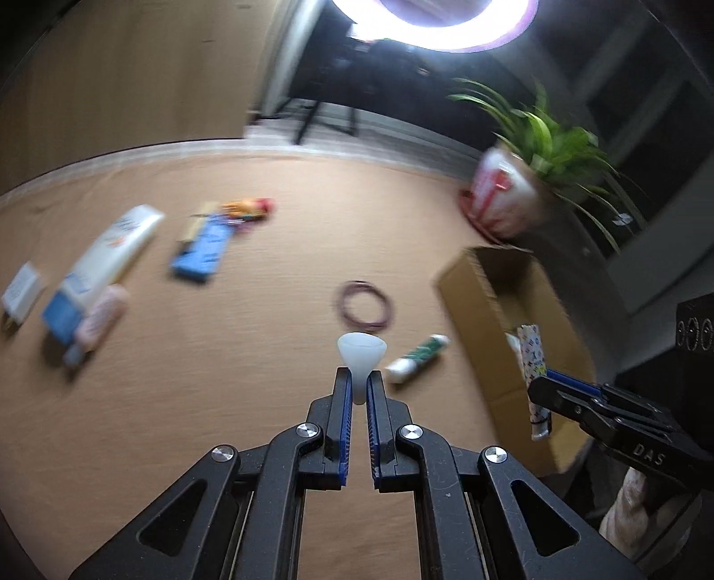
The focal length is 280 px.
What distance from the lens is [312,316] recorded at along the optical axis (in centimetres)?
23.1

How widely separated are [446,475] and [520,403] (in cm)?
20.6

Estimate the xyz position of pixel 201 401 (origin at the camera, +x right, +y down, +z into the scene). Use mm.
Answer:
(-109, 69, 161)

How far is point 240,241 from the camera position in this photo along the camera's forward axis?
0.239m

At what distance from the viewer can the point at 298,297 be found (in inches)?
9.27

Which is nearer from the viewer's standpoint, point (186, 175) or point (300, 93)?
point (186, 175)

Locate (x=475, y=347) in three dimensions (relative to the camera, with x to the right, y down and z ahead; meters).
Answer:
(0.122, 0.046, 0.265)

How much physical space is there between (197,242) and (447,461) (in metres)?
0.244

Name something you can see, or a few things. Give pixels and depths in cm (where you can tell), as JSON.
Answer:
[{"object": "small tube", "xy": [417, 359], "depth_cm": 23.4}, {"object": "table", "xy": [222, 401], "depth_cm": 16.8}, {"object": "purple ring", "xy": [365, 306]}, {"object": "small translucent white funnel", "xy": [361, 352], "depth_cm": 11.9}]

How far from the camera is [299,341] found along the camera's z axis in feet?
0.708

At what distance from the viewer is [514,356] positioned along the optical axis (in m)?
0.219

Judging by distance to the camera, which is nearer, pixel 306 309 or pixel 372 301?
pixel 306 309

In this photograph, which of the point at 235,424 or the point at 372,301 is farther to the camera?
the point at 372,301

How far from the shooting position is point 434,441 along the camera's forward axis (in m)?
0.076

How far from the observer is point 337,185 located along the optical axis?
1.118 feet

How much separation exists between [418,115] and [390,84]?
0.128 metres

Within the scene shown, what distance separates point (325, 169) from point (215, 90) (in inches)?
8.05

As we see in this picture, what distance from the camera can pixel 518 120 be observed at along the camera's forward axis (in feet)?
0.979
